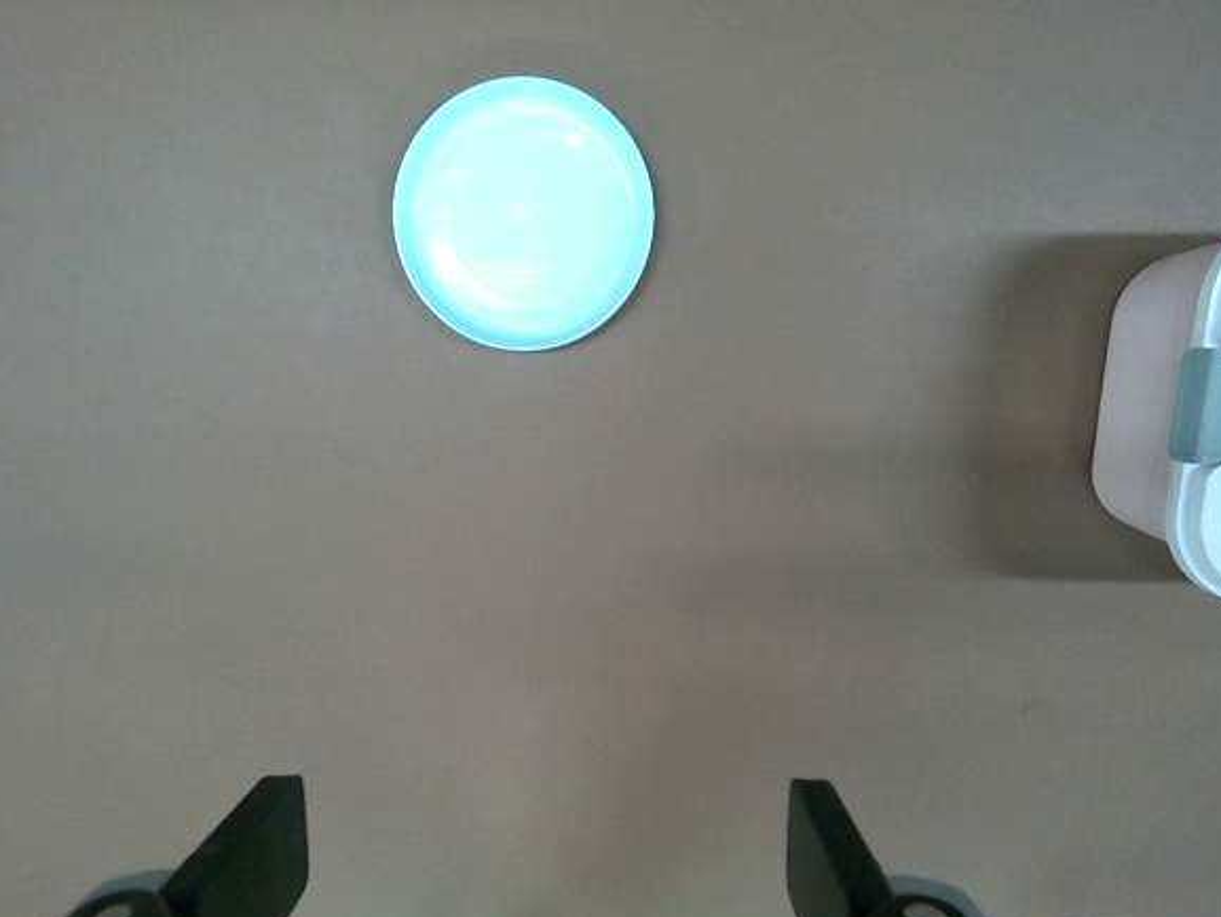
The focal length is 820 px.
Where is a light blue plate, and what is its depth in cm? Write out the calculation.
Pixel: (522, 189)
Endpoints: (523, 77), (523, 349)
Span in pixels = 349 - 77 = 272 px
Actual span: about 18.5 cm
Distance from the camera = focal length * actual span / span in pixels = 820 * 18.5 / 272 = 55.8 cm
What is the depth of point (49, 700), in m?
0.681
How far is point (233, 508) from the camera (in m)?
0.643
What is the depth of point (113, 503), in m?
0.645
